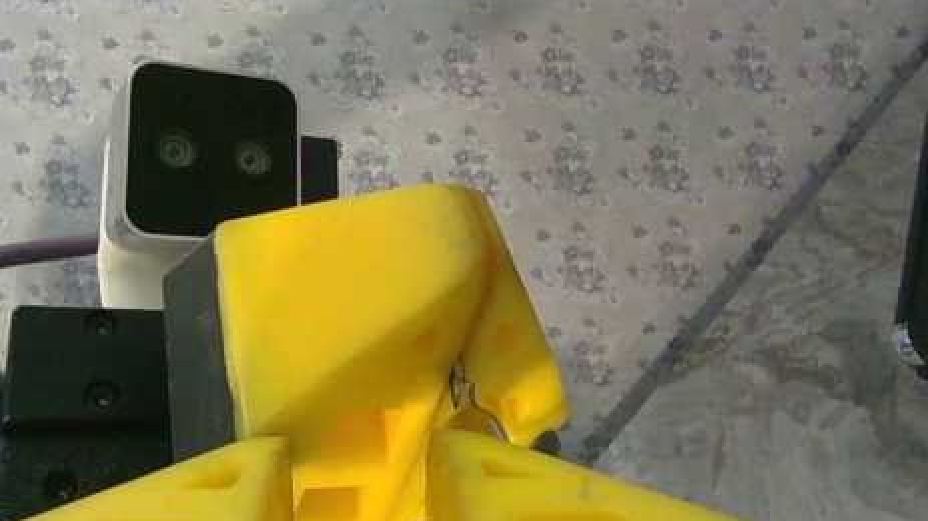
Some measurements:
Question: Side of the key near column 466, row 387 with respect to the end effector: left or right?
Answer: Easy: right.

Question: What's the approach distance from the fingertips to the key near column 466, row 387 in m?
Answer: 0.01 metres more.

